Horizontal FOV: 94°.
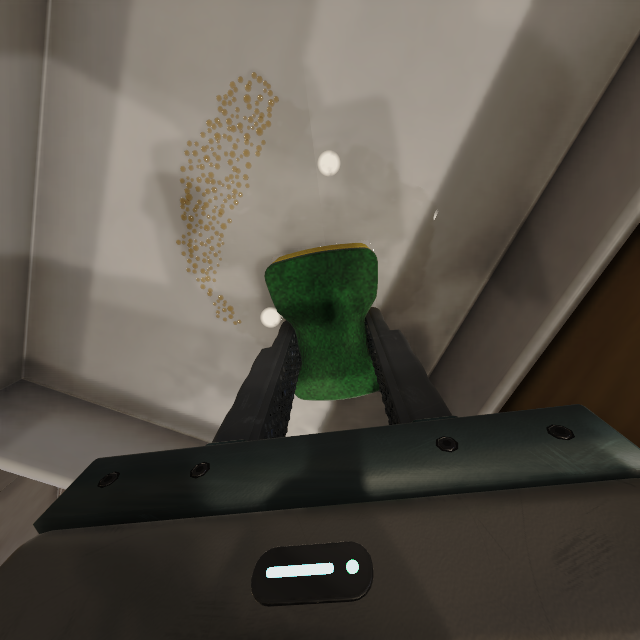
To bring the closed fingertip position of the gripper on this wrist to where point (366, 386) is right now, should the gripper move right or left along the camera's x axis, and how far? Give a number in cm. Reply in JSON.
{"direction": "right", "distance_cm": 2.2}

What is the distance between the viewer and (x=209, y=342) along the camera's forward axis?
8.73 inches

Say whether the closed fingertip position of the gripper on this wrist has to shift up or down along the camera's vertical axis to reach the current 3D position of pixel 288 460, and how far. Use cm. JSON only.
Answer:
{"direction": "down", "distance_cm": 2.7}

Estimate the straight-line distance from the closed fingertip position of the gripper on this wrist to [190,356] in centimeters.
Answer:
11.1

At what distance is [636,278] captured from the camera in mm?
121

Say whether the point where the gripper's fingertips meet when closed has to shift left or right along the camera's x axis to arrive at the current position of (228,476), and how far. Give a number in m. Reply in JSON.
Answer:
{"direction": "left", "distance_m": 0.030}

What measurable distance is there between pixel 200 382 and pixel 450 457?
8.29 inches

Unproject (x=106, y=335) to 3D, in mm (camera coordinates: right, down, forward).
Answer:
(-161, 12, 223)

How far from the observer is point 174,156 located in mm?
181

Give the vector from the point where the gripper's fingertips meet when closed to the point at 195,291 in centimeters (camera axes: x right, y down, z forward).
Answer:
(-9.7, -2.7, 0.1)

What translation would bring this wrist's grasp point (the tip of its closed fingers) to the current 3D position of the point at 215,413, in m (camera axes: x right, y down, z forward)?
(-0.094, 0.070, 0.035)

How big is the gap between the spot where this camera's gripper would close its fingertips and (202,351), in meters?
0.101

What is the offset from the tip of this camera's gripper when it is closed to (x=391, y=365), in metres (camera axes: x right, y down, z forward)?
(0.021, 0.012, -0.085)

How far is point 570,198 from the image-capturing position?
0.514 ft

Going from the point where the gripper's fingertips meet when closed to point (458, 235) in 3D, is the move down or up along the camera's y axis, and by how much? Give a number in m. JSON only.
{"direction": "up", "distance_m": 0.061}

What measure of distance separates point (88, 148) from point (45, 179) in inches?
1.45

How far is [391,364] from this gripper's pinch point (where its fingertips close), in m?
0.088

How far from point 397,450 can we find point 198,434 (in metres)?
0.230

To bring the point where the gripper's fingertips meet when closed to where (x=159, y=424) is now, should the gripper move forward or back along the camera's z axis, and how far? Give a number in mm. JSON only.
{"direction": "forward", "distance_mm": 40}

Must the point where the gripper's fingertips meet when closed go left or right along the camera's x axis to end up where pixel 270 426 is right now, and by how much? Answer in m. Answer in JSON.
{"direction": "left", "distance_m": 0.027}
